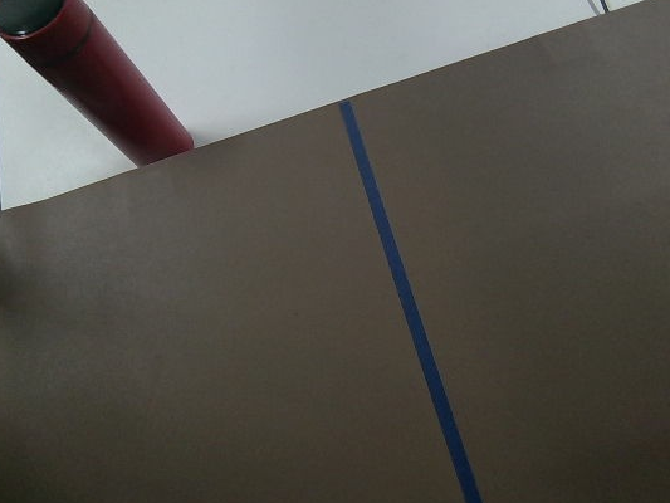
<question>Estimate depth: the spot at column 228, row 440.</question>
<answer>Looks like 41.4 cm.</answer>
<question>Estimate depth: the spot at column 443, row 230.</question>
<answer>Looks like 43.8 cm.</answer>
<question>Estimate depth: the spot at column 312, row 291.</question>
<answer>Looks like 44.1 cm.</answer>
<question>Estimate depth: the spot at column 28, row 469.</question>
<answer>Looks like 43.3 cm.</answer>
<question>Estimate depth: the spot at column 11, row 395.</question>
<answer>Looks like 45.7 cm.</answer>
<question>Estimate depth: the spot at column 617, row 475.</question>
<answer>Looks like 36.2 cm.</answer>
